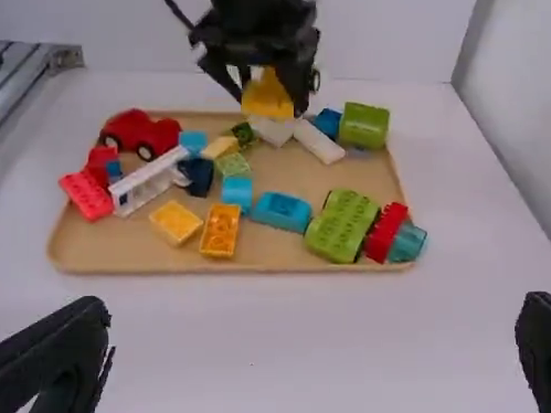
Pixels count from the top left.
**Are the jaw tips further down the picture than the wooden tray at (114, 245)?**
yes

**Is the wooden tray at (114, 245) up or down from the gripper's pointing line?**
down

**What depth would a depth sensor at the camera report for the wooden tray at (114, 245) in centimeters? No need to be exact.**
44

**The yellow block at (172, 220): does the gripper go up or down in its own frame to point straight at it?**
down

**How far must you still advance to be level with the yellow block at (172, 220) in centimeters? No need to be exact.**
30

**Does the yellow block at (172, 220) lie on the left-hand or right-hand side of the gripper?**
left

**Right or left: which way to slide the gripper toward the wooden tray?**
left

